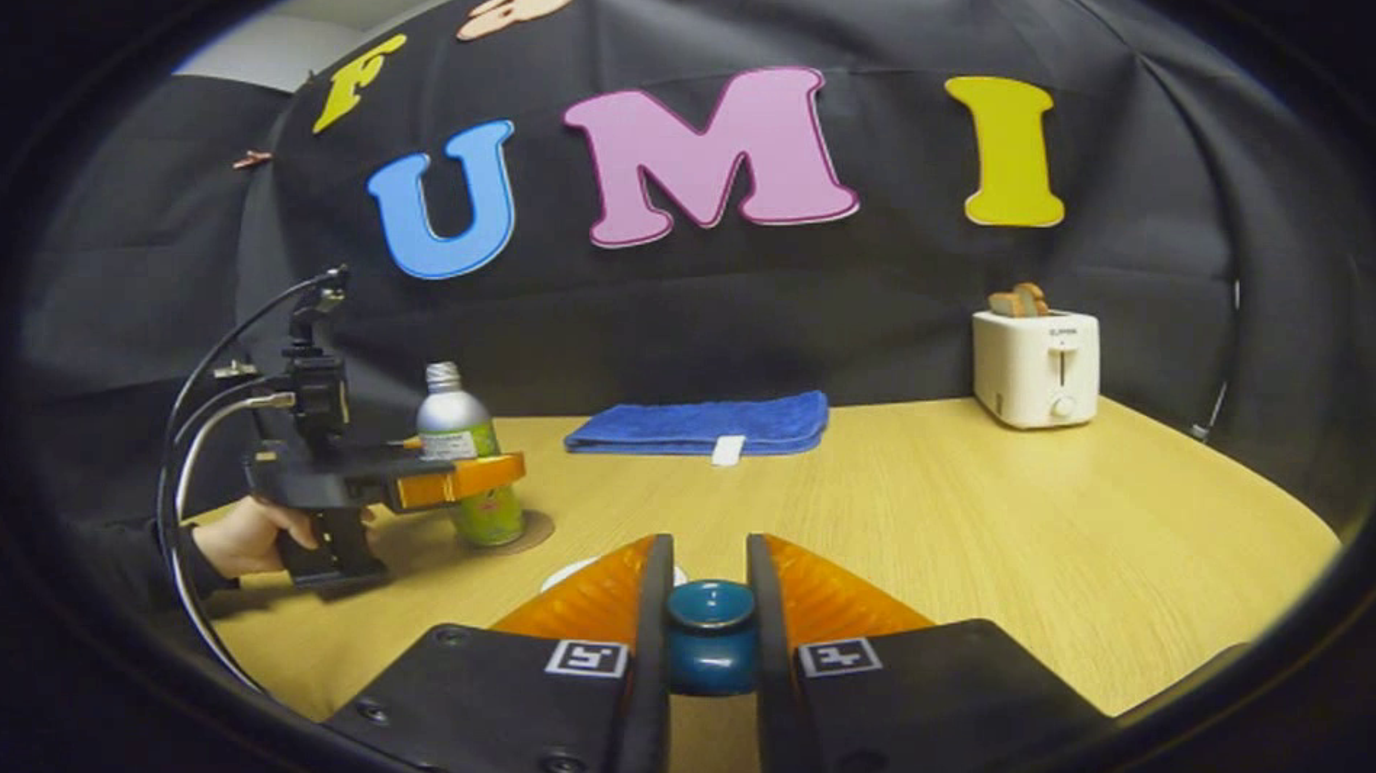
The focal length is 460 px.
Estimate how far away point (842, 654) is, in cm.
6.7
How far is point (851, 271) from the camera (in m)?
0.612
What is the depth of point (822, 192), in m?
0.572
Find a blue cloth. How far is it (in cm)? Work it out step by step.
Position in the image: (780, 425)
Edge pixels: (566, 439), (827, 420)
Size in the image = sqrt((827 - 566)**2 + (439 - 420)**2) = 262 px
Actual size ~ 37.2 cm
Distance from the camera = focal length * actual size / size in the image = 460 * 37.2 / 262 = 65.3 cm
